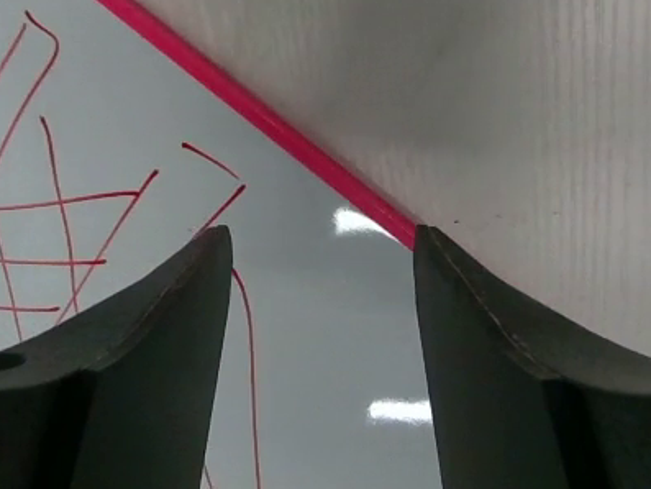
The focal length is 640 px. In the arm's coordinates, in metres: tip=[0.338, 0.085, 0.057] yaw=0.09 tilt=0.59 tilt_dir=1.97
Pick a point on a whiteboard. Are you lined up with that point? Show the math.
Whiteboard: at (7, 156)
Spot straight below the gripper: (352, 178)
Error right in the image ≈ -0.121 m
Error up in the image ≈ 0.000 m
Image right, in the arm's axes = (cos(yaw), sin(yaw)) = (cos(0.09), sin(0.09)) = (0.996, 0.090)
Image up, in the arm's axes = (-sin(yaw), cos(yaw)) = (-0.090, 0.996)
Move = error right · image right + error up · image up = -0.121 · (0.996, 0.090) + 0.000 · (-0.090, 0.996) = (-0.121, -0.011) m
Goal = tip + move = (0.338, 0.085) + (-0.121, -0.011) = (0.217, 0.074) m
Distance to move = √((-0.121)² + (-0.011)²) = 0.121 m
Lined up (within 0.02 m)? 0.121 ≥ 0.02, so no
